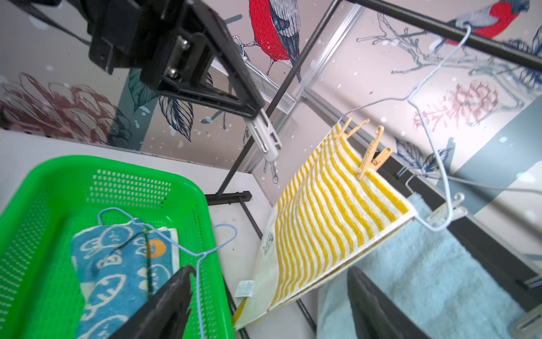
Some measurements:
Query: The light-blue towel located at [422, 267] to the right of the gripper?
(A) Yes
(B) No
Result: (A) Yes
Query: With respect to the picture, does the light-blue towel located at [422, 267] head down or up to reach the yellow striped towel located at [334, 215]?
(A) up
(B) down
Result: (A) up
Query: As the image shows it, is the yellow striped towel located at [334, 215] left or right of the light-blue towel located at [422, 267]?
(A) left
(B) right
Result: (A) left
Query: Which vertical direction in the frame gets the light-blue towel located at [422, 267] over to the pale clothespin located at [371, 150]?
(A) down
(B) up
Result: (B) up
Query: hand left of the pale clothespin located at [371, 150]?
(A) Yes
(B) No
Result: (A) Yes
